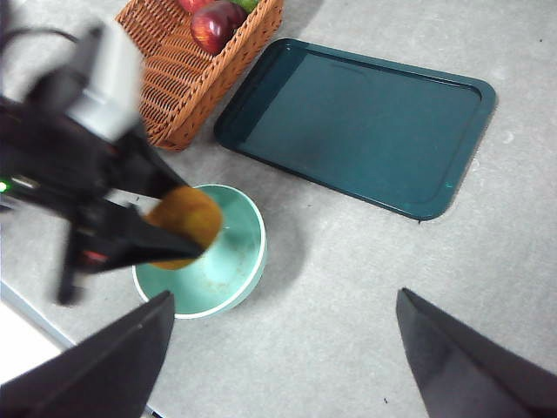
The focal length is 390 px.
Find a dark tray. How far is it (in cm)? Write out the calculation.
Pixel: (356, 121)
Edge pixels: (247, 76), (471, 158)
Size in pixels = √((471 − 247)² + (158 − 76)²) = 239 px
True size ≈ 26.9 cm
Depth = focal length × true size / size in pixels = 390 × 26.9 / 239 = 43.9 cm
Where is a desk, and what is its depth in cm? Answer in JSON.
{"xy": [365, 286], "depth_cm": 34.0}
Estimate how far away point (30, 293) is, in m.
0.422
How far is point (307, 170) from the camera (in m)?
0.401
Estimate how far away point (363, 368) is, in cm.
31.3
